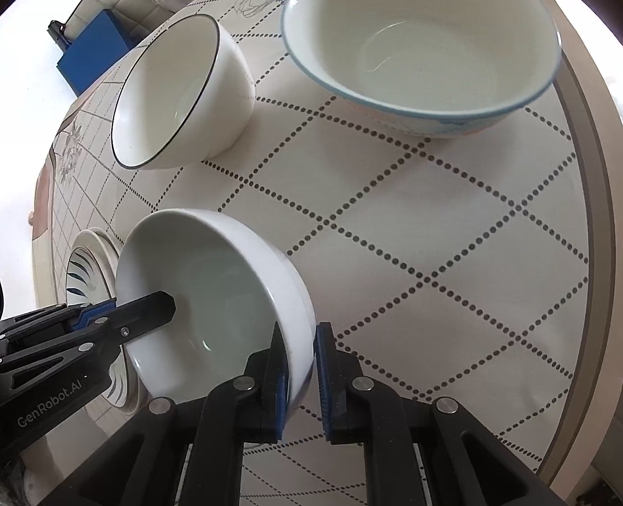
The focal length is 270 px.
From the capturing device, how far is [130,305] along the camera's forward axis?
0.433 ft

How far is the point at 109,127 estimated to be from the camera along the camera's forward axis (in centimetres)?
27.6

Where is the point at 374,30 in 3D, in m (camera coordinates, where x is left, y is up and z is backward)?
(-0.045, 0.152, -0.139)

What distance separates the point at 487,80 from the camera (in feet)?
0.377

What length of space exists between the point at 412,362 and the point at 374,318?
0.036 metres

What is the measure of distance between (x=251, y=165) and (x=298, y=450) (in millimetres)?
221

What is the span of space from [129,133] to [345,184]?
172mm

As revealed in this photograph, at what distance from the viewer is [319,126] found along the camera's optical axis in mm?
160

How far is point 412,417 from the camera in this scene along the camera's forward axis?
0.066m

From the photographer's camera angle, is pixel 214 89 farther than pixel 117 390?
No

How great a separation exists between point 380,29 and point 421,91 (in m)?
0.060

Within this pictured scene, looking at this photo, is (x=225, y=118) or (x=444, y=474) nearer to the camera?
(x=444, y=474)

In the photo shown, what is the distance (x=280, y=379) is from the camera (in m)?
0.081

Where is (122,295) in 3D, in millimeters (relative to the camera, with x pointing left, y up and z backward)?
(113, -25, -134)

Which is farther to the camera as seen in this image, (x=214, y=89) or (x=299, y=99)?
(x=299, y=99)

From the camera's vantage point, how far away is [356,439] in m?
0.064

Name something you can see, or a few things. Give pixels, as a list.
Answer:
- blue box (94,55)

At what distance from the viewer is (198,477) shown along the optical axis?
41 mm
